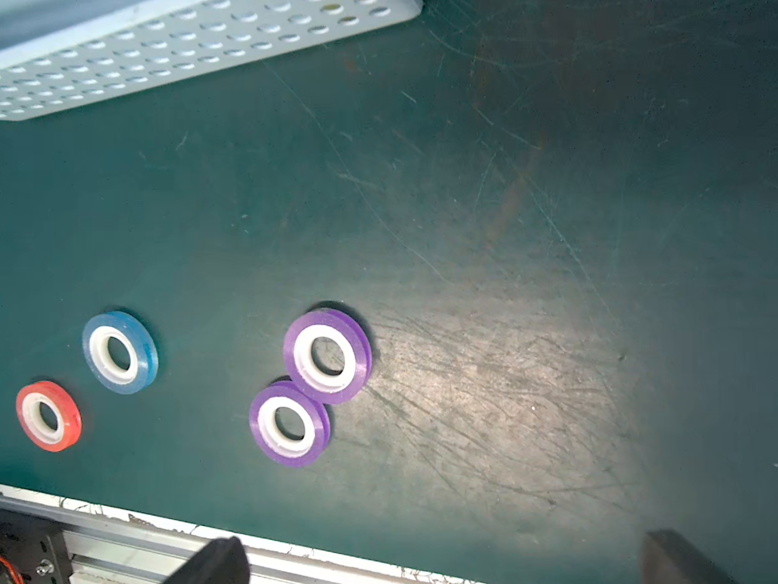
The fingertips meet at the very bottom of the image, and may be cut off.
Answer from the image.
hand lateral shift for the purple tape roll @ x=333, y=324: 6cm left.
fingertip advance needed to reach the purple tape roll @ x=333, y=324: 16cm.
